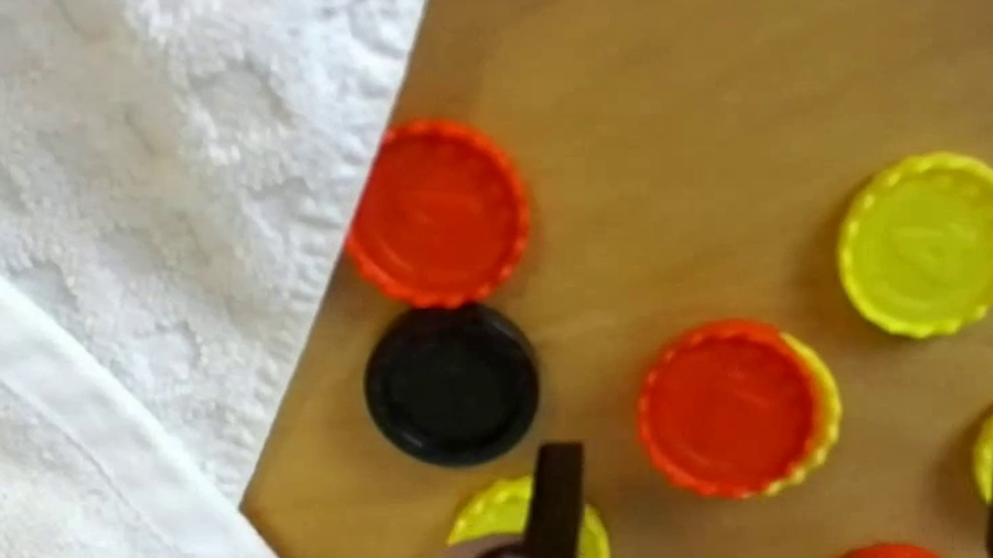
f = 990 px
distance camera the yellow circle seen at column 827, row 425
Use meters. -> 0.179 m
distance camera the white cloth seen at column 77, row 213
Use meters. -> 0.164 m
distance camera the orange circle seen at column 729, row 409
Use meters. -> 0.183 m
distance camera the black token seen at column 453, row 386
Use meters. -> 0.181 m
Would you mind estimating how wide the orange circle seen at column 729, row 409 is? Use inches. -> 1.3 in
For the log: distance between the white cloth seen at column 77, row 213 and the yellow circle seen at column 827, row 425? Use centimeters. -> 13.3 cm
